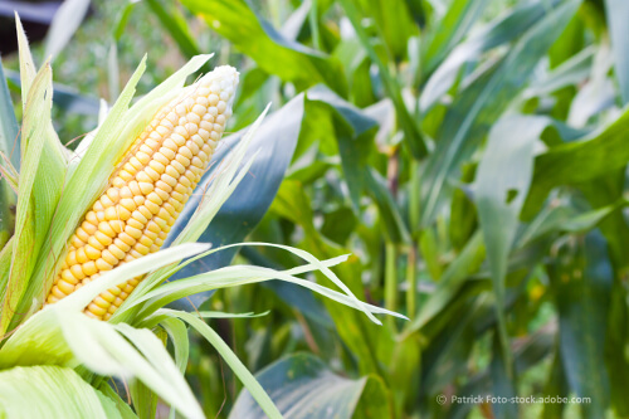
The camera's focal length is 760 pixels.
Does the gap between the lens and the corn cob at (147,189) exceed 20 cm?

Yes.

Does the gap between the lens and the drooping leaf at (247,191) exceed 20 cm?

Yes.

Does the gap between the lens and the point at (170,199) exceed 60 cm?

No.

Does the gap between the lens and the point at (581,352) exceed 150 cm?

No.

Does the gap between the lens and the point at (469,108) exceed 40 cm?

Yes.

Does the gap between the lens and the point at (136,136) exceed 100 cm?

No.

